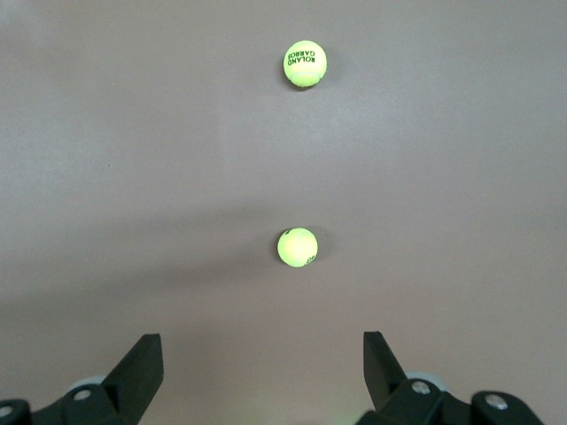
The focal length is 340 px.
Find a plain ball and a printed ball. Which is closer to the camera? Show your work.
Plain ball: pixel (298, 246), depth ≈ 58.2 cm
Printed ball: pixel (304, 63), depth ≈ 52.7 cm
Depths: 52.7 < 58.2
Closer to the camera: printed ball
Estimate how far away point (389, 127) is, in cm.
59.3
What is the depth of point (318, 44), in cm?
56.7
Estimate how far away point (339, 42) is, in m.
0.57
